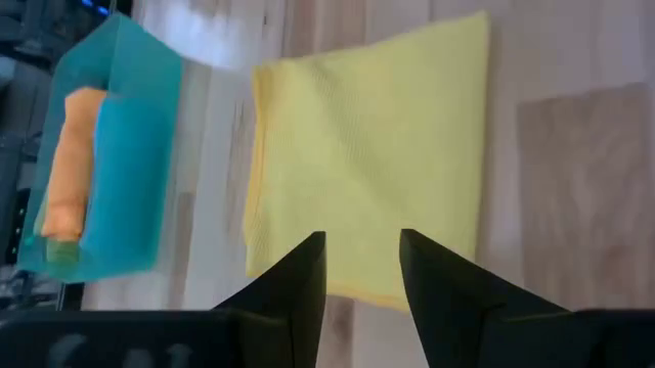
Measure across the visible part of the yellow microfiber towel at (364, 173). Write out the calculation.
Physical span ≈ 15.1 cm
Opposite edges: (356, 297), (373, 45)
Span in pixels = sqrt((373 - 356)^2 + (297 - 45)^2) = 253 px
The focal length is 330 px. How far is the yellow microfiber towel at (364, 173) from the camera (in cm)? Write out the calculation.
Depth = focal length * physical span / span in pixels = 330 * 15.1 / 253 = 19.7 cm
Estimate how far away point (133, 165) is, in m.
0.317
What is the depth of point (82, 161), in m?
0.332
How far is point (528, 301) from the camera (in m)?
0.061
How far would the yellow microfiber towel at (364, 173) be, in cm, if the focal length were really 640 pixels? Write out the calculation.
Depth = focal length * physical span / span in pixels = 640 * 15.1 / 253 = 38.2 cm
